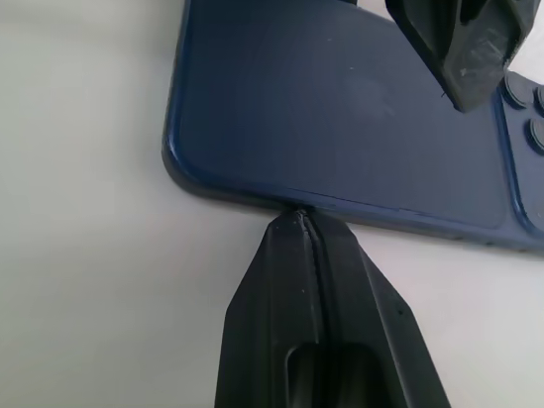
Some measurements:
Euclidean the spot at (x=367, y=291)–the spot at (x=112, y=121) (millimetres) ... 74
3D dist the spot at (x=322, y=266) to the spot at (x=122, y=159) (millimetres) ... 57
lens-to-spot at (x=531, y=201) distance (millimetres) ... 145
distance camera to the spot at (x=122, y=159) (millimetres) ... 95
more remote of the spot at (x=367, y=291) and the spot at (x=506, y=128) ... spot at (x=506, y=128)
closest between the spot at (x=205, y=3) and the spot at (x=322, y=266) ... spot at (x=322, y=266)
